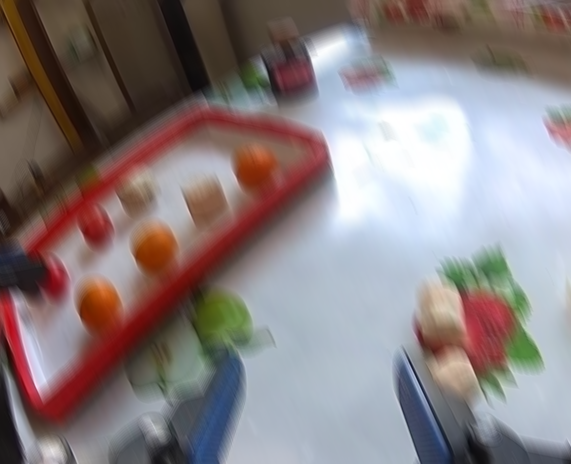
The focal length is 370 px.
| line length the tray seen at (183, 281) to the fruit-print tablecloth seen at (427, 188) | 19.0 cm |
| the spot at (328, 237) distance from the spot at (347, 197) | 4.4 cm |
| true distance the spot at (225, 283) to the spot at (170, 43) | 198.2 cm |
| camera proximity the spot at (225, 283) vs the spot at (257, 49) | the spot at (225, 283) |
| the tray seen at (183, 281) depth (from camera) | 23.3 cm |
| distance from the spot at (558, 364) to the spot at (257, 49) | 222.4 cm |
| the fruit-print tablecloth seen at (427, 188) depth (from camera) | 26.6 cm |
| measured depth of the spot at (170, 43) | 178.9 cm |
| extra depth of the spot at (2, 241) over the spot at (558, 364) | 126.5 cm |
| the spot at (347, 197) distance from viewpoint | 28.2 cm |
